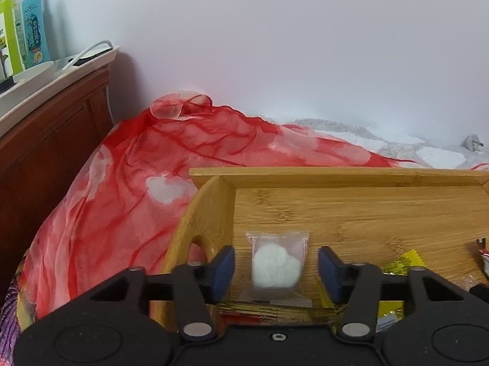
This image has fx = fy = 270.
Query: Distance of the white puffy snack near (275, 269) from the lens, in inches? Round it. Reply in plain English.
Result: From where the picture was taken, the white puffy snack near (275, 269) is about 6 inches away.
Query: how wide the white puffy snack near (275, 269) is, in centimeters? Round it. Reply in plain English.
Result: In reality, the white puffy snack near (275, 269) is 3 centimeters wide.
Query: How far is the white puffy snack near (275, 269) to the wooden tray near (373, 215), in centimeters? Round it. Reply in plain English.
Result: A straight line from the white puffy snack near (275, 269) to the wooden tray near (373, 215) would be 11 centimeters long.
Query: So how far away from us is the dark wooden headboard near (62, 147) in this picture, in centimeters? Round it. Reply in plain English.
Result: The estimated depth of the dark wooden headboard near (62, 147) from the camera is 27 centimeters.
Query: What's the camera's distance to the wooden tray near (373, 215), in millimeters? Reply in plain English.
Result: From the lens, the wooden tray near (373, 215) is about 228 millimeters away.
